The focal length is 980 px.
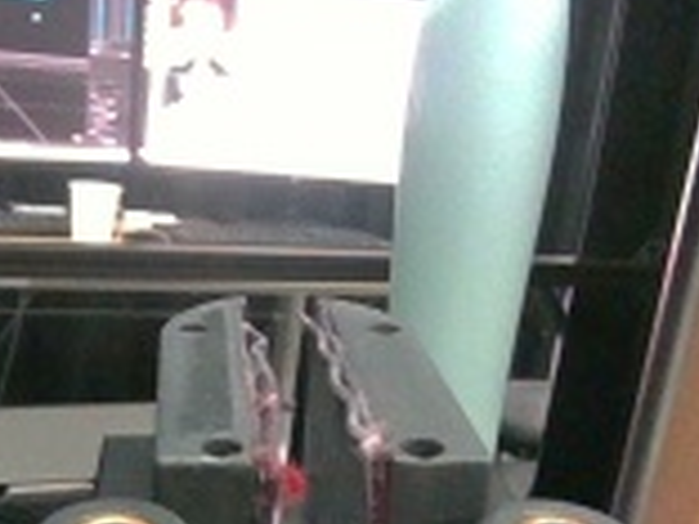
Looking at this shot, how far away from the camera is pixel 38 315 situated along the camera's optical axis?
1956mm

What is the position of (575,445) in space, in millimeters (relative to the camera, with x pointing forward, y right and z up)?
(1626, 357, -300)

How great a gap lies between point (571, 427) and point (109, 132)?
90.3cm

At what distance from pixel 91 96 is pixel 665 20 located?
2.939ft

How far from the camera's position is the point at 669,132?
160.1 cm

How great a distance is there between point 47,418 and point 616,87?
110.8cm

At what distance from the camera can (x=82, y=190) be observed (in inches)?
53.45

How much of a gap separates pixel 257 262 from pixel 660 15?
2.518ft

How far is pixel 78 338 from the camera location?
2010 mm

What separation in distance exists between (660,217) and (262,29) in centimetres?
73.3

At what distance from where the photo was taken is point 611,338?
1.60 metres

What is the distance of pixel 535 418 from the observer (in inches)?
75.00

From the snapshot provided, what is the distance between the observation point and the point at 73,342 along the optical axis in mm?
2008

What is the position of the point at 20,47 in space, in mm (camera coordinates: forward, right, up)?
(1536, -529, 346)

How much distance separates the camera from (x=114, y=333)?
2051 millimetres

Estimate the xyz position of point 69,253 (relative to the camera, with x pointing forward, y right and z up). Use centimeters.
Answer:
(110.7, -32.7, 1.1)

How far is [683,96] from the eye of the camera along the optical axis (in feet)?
5.21
